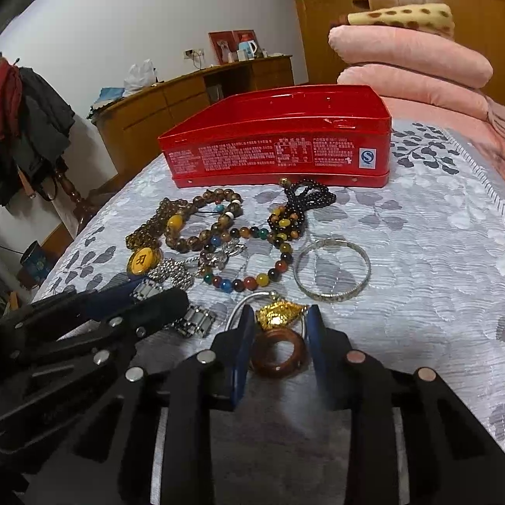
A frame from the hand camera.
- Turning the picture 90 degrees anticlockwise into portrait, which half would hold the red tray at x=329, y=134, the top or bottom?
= top
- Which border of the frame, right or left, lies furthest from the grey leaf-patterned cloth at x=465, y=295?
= left
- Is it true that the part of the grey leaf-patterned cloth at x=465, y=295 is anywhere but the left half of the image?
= yes
